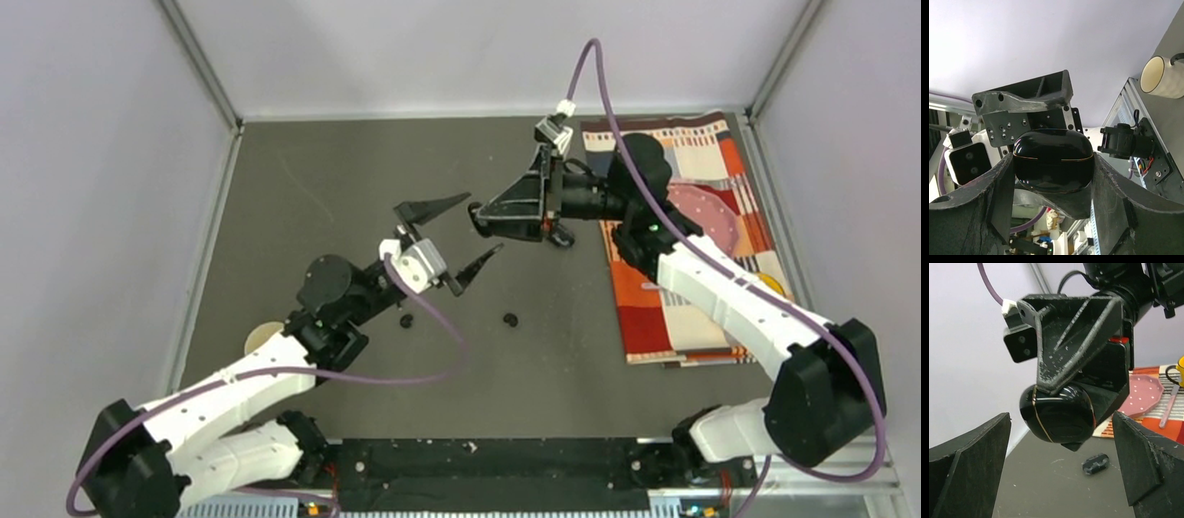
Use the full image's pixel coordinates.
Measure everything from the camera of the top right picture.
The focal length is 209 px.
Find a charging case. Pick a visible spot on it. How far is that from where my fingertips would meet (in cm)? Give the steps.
Where the fingertips would meet: at (1055, 157), depth ≈ 14.9 cm
Charging case: at (1053, 158), depth ≈ 13.0 cm
Forward = object depth − fingertip depth = 13.0 − 14.9 = -1.9 cm
Right of the fingertips ≈ -0.1 cm
Down from the fingertips ≈ -0.2 cm
Distance = √(forward² + right² + down²) = √((-1.9)² + (-0.1)² + (-0.2)²) = 1.9 cm
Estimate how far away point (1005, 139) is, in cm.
22.1
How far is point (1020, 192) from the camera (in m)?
0.209
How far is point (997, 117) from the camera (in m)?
0.215
